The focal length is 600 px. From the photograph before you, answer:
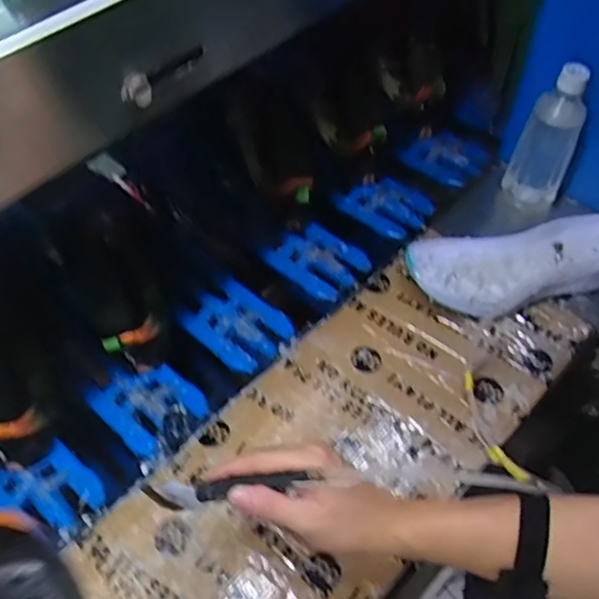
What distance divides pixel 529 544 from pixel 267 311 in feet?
1.39

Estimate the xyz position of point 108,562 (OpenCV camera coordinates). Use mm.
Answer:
(-172, 238, 525)

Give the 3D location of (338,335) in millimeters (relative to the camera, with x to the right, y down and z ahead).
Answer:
(44, 42, 673)

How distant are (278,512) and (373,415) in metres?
0.21

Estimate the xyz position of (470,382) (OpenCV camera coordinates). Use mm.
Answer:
(178, 87, 611)

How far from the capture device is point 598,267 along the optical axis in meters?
0.58

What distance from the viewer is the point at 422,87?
90.3cm

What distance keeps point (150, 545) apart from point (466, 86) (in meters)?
0.77

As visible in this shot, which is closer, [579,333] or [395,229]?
[579,333]

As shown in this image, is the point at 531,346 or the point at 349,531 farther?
the point at 531,346

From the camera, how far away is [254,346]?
71.4 centimetres

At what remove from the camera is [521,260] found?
0.71 metres

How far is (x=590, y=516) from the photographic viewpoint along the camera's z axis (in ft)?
1.38

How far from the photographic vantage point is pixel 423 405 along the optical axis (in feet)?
2.03

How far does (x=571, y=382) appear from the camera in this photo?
76.2 cm

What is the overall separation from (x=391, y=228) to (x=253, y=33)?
0.990 ft

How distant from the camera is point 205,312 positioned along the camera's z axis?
747mm

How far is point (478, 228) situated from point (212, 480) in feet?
1.87

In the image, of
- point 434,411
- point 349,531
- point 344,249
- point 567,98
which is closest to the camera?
point 349,531

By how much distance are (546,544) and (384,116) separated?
0.74 meters

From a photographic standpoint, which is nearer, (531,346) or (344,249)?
(531,346)

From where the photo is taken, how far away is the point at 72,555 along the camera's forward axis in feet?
1.73

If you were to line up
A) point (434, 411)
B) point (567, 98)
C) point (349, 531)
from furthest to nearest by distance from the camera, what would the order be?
point (567, 98)
point (434, 411)
point (349, 531)
